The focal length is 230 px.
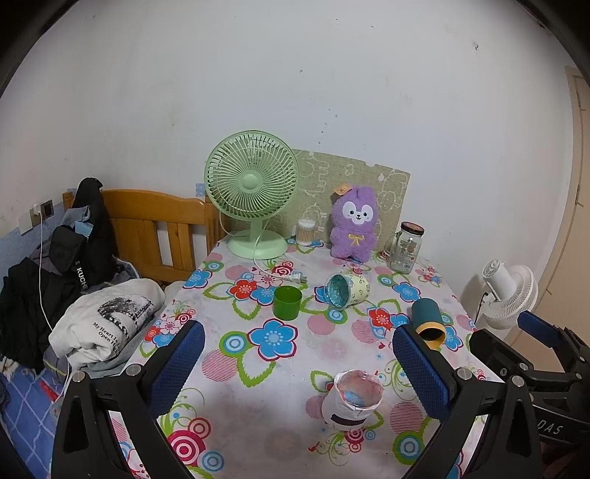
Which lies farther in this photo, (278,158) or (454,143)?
(454,143)

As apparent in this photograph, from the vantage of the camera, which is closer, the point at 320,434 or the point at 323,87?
the point at 320,434

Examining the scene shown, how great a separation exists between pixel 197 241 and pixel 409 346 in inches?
31.74

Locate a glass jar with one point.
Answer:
[406, 246]

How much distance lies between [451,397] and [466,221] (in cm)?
88.7

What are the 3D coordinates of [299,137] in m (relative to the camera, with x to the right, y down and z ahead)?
(0.006, -0.357, 0.612)

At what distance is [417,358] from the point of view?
81 mm

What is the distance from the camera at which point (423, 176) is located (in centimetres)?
63.4

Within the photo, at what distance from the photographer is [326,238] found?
2.475 feet

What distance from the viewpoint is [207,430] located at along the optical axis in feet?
0.679

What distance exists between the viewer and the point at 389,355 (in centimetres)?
35.5

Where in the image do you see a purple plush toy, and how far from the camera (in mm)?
[354, 223], 626 mm

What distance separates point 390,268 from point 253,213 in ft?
1.409

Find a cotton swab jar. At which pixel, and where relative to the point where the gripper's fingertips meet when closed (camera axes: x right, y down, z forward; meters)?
[306, 231], offset (0.030, -0.114, 0.568)

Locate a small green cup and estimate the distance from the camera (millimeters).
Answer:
(287,303), 394 millimeters

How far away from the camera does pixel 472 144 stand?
1.810 feet

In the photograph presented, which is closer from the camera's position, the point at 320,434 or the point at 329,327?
the point at 320,434

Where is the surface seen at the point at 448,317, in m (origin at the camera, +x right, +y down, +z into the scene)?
(0.377, 0.150, 0.459)

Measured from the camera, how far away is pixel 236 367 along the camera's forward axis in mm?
307

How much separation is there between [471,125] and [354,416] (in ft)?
2.981

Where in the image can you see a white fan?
[509,291]

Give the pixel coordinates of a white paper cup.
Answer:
[354, 399]

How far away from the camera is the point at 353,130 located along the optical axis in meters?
0.590
